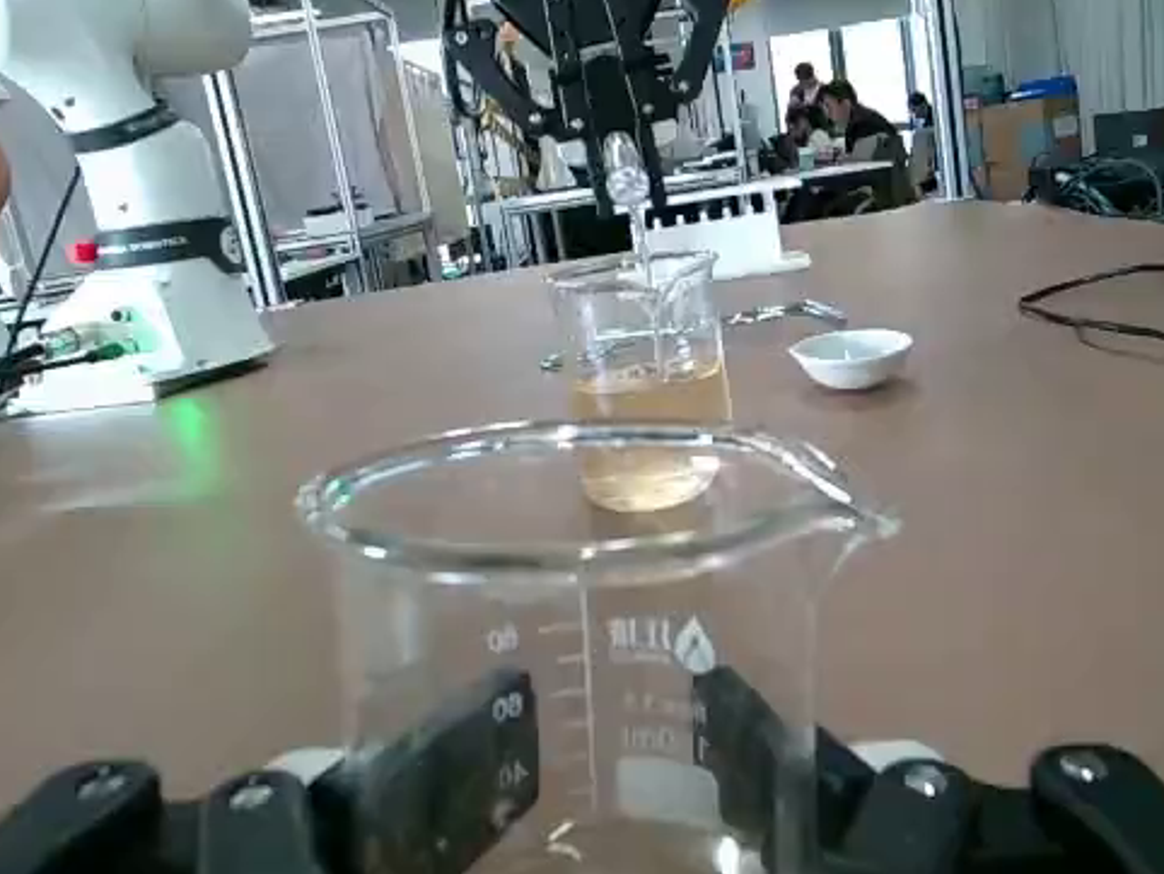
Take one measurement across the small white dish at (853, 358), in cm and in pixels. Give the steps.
Physical size ≈ 5.7 cm
Edge pixels: (798, 359), (904, 359)
Size in pixels = 904 - 798 = 106 px
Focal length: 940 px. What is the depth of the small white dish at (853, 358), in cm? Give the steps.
Distance = focal length * physical size / size in pixels = 940 * 5.7 / 106 = 50.5 cm
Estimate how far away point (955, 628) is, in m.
0.268
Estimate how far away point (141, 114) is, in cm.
81.9
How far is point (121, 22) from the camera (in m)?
0.788
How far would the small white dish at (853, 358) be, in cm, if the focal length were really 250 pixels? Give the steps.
Distance = focal length * physical size / size in pixels = 250 * 5.7 / 106 = 13.4 cm
